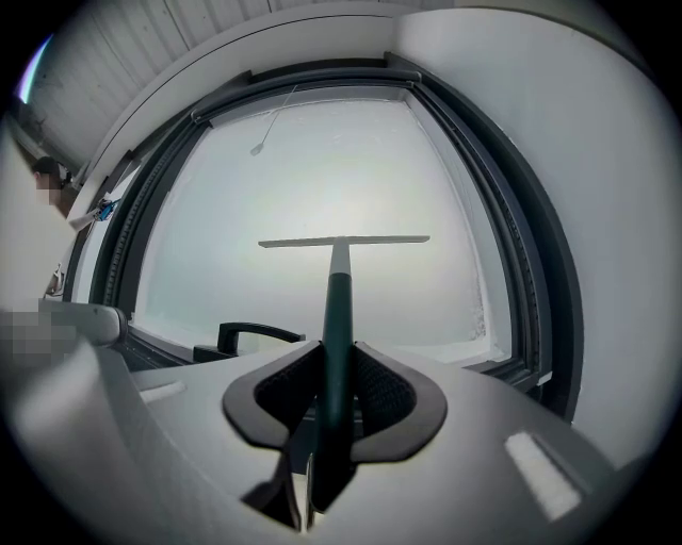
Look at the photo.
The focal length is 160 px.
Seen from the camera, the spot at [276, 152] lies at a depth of 12.7 in.
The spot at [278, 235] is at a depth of 9.9 in.
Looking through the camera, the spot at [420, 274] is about 8.7 in away.
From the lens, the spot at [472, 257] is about 8.9 in away.
